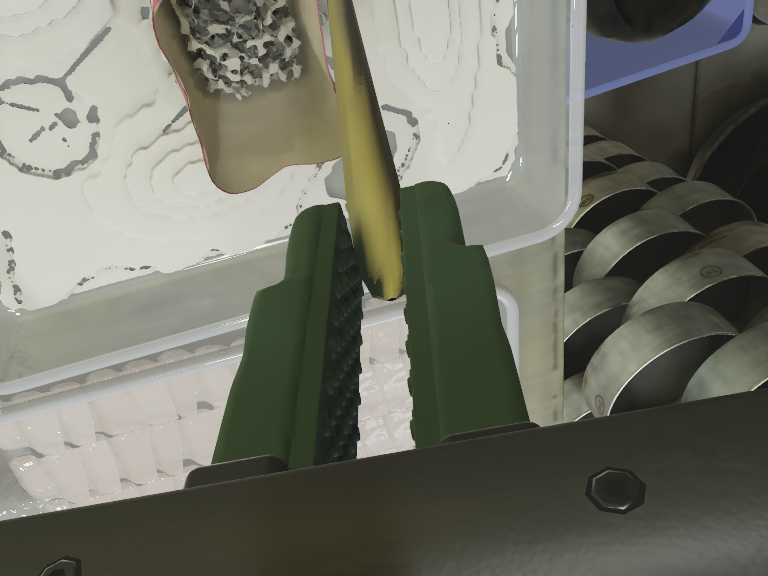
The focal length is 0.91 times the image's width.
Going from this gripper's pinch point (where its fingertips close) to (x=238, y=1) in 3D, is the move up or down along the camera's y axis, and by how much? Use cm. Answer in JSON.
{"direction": "up", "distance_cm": 14.5}

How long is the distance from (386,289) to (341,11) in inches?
2.69

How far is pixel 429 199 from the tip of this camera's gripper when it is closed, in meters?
0.02

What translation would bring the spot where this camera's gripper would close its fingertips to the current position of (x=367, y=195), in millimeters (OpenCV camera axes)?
(-3, -8, 1)

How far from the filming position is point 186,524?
0.216ft

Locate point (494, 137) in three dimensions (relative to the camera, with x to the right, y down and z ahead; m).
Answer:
(0.077, -0.105, 0.487)

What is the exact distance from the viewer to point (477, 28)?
437 millimetres

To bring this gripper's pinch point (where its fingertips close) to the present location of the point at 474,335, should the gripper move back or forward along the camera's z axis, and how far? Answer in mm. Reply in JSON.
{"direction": "back", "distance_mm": 53}

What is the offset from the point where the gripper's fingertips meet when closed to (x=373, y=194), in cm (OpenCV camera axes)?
(-0.2, -0.9, 0.1)

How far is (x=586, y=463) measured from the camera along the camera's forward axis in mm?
61

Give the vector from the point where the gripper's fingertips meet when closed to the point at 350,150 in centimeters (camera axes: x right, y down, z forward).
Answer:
(-0.7, -1.9, 0.4)

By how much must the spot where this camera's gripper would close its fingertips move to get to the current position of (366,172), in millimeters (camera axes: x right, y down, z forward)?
(-3, -14, 2)

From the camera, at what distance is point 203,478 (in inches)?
3.29

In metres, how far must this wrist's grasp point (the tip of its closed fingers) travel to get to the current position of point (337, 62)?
0.04

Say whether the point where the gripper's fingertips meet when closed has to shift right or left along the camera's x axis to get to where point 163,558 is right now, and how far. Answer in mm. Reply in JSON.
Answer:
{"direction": "left", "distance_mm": 19}

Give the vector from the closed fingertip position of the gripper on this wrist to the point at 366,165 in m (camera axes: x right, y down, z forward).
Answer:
(-0.003, -0.015, 0.003)

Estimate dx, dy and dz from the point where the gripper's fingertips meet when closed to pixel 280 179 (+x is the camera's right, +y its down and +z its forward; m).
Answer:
(-0.067, -0.060, 0.309)

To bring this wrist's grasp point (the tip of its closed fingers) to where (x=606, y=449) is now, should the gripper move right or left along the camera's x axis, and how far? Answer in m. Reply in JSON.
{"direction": "right", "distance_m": 0.020}
